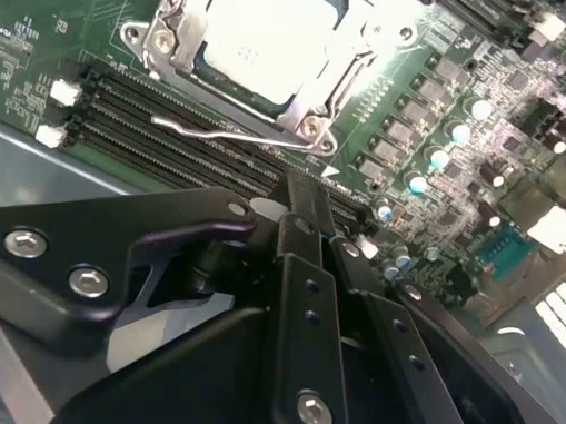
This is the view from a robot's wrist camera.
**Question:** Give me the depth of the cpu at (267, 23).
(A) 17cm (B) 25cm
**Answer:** A

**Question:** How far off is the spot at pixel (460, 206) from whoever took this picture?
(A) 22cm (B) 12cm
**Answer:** A

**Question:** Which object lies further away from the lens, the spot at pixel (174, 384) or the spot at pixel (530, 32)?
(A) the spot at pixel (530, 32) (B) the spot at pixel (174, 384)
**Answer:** A

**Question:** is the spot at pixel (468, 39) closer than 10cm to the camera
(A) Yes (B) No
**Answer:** B

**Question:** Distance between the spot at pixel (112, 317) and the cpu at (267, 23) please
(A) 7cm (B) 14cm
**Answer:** B

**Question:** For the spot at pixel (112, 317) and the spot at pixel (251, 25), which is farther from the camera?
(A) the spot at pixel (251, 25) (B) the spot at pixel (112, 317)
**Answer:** A

